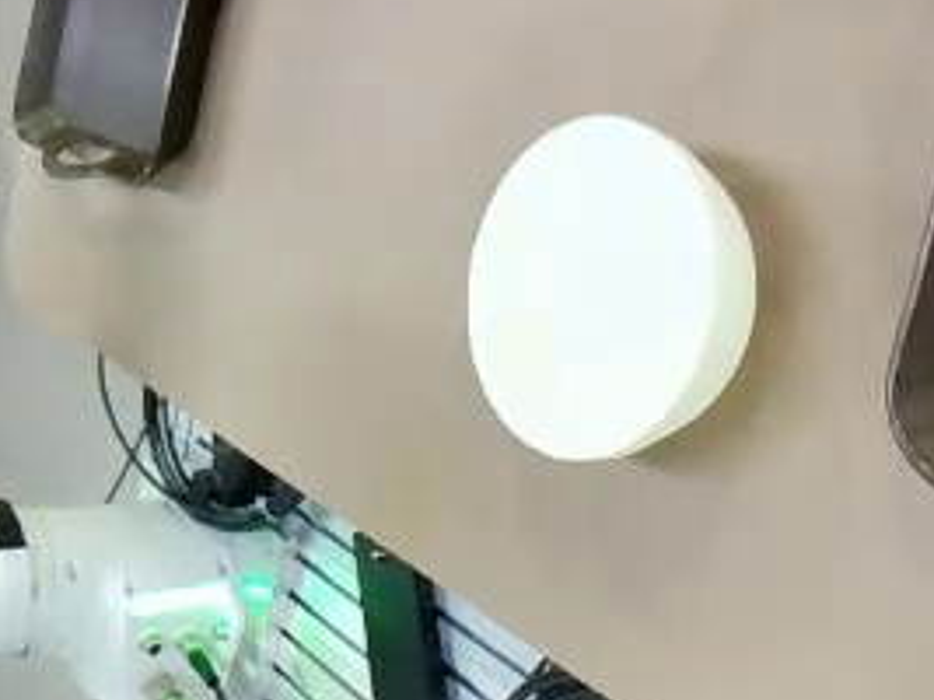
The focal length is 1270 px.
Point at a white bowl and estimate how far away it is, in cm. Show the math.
Position in the image: (617, 292)
Opposite edges: (612, 117), (612, 456)
Size in the image = 456 - 117 = 339 px
Physical size ≈ 10.9 cm
Distance from the camera = focal length × physical size / size in the image = 1270 × 10.9 / 339 = 40.8 cm
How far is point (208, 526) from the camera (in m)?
0.94
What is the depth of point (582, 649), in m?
0.48
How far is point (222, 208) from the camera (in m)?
0.70
